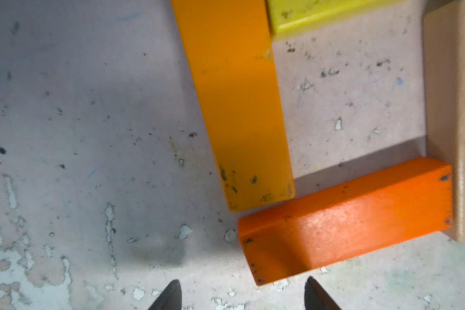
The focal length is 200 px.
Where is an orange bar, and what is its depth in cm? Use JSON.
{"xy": [386, 208], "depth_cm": 8.4}
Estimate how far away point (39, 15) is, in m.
0.07
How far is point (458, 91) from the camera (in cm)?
6.9
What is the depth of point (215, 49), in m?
0.06
